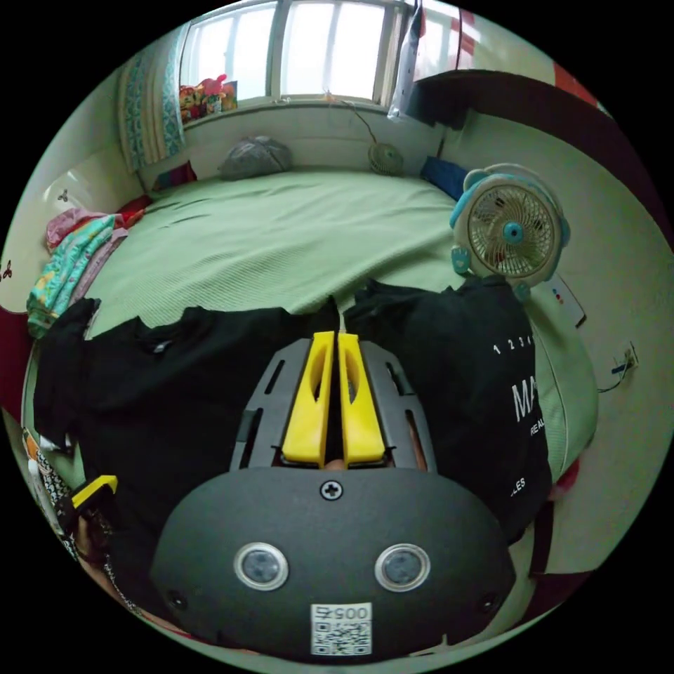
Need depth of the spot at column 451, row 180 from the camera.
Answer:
80.4 centimeters
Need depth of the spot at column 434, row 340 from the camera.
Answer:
18.8 centimeters
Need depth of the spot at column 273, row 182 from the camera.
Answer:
72.9 centimeters
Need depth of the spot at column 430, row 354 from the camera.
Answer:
18.1 centimeters
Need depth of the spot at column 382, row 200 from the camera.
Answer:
62.6 centimeters
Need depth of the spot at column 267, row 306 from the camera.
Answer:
31.6 centimeters
